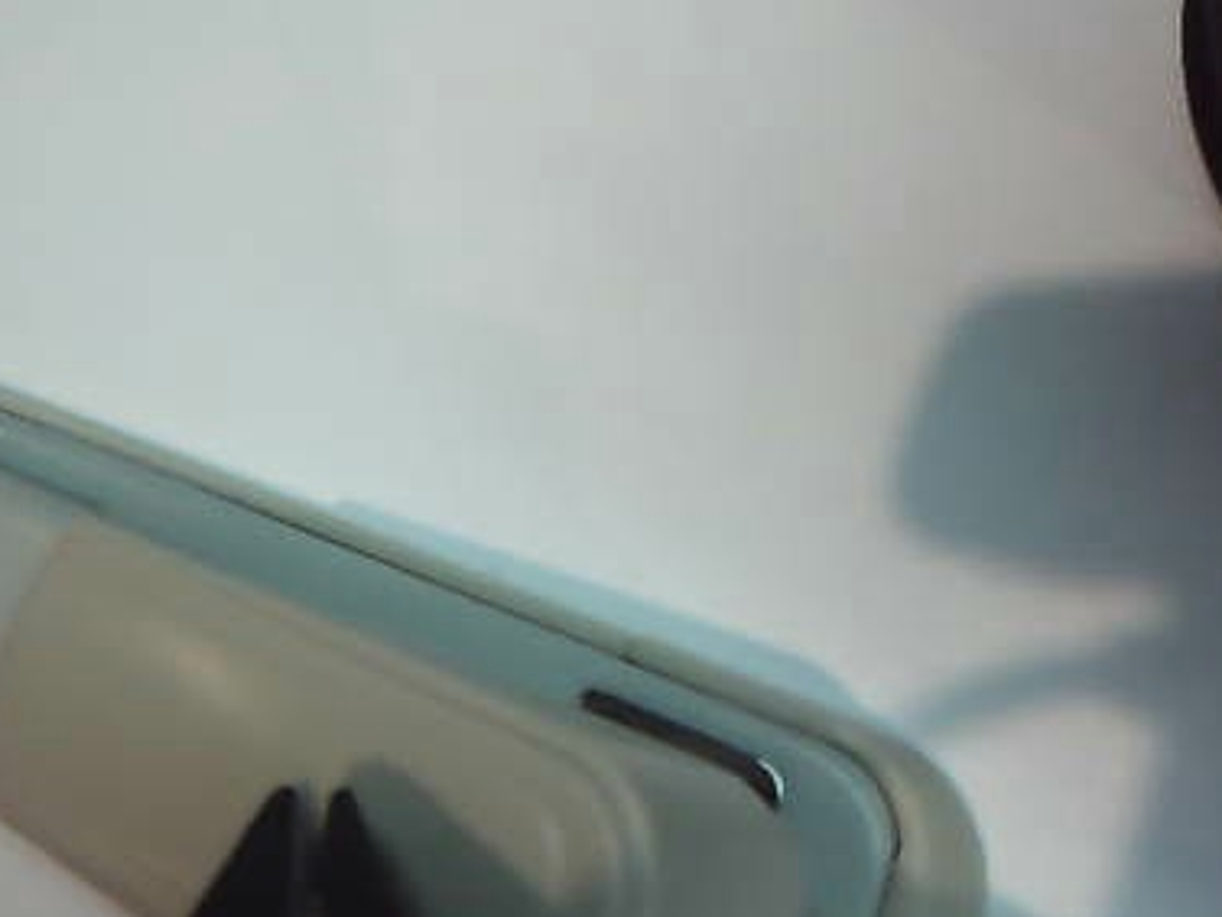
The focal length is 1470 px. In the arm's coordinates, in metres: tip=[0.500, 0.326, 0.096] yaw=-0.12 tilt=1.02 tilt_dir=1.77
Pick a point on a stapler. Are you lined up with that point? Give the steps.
Stapler: at (589, 827)
Where the gripper would land, going straight down: (380, 831)
Offset right in the image: about 0.016 m
Offset up in the image: about 0.001 m
Image right, in the arm's axes = (cos(yaw), sin(yaw)) = (cos(-0.12), sin(-0.12)) = (0.993, -0.120)
Image up, in the arm's axes = (-sin(yaw), cos(yaw)) = (0.120, 0.993)
Move = offset right * image right + offset up * image up = 0.016 * (0.993, -0.120) + 0.001 * (0.120, 0.993) = (0.016, -0.001) m
New position = tip + move = (0.500, 0.326) + (0.016, -0.001) = (0.516, 0.325) m
Distance to move = sqrt(0.016^2 + (-0.001)^2) = 0.016 m
Lined up (within 0.02 m)? 0.016 < 0.02, so yes
